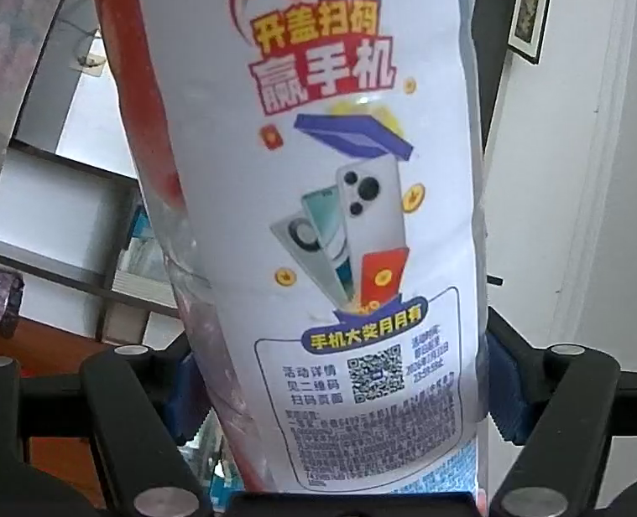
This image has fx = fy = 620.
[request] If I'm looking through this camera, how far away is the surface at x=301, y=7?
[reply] In this image, the depth of the surface at x=301, y=7 is roughly 0.07 metres.
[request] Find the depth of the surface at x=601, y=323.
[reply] From the look of it, the surface at x=601, y=323 is 2.35 metres from the camera.
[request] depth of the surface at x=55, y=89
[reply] The surface at x=55, y=89 sits 1.94 metres from the camera.
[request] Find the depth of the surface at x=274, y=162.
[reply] The surface at x=274, y=162 has a depth from the camera of 0.07 metres.
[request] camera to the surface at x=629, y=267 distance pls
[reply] The camera depth at the surface at x=629, y=267 is 2.25 metres.
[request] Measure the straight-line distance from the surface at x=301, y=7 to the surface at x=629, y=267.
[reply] The actual distance between the surface at x=301, y=7 and the surface at x=629, y=267 is close to 2.50 metres.
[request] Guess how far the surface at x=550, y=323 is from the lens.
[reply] Along the camera's viewing axis, the surface at x=550, y=323 is 2.47 metres out.
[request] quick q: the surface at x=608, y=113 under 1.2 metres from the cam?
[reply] no
